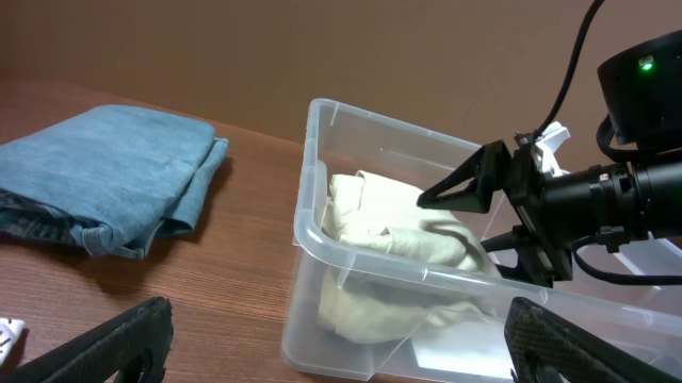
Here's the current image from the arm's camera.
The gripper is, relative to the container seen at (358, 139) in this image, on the left.
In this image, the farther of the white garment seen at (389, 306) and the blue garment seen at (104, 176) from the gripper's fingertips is the blue garment.
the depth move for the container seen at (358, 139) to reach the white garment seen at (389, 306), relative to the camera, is closer
